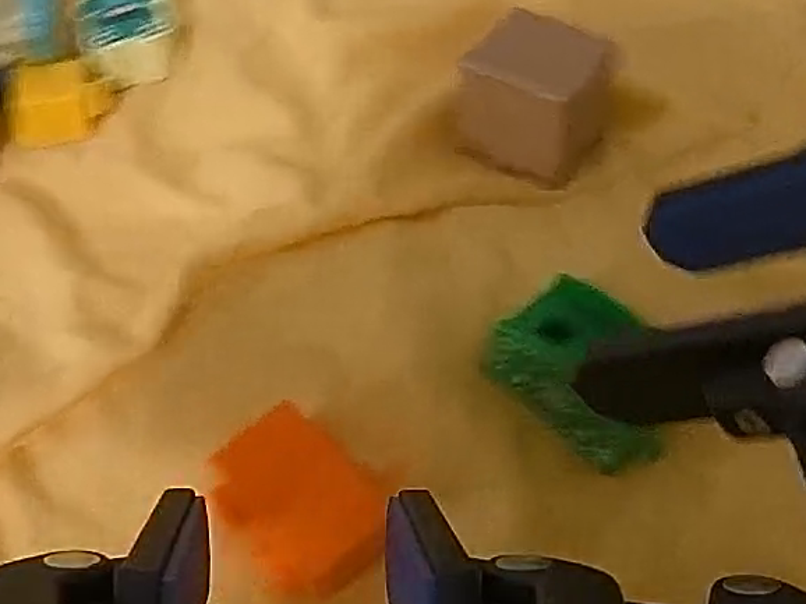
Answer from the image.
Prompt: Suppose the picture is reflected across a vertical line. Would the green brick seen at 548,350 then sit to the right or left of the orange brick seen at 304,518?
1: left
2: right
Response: 1: left

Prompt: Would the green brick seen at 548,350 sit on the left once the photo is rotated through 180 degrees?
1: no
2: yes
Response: 2: yes

